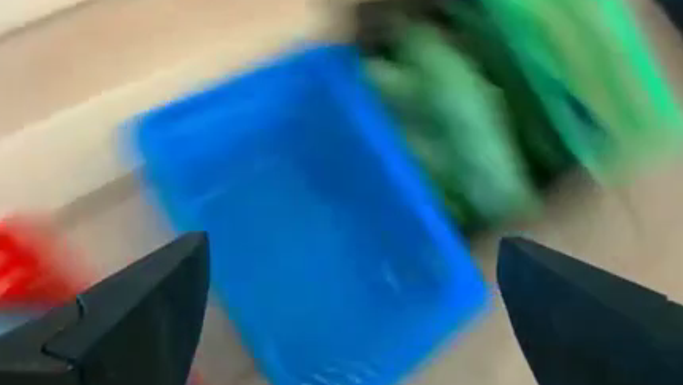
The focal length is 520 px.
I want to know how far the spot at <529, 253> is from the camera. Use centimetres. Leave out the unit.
9.9
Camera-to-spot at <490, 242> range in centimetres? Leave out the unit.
36.4
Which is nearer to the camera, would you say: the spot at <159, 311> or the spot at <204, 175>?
spot at <159, 311>
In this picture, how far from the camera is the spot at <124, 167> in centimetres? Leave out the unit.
27.3
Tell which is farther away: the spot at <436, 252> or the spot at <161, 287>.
spot at <436, 252>
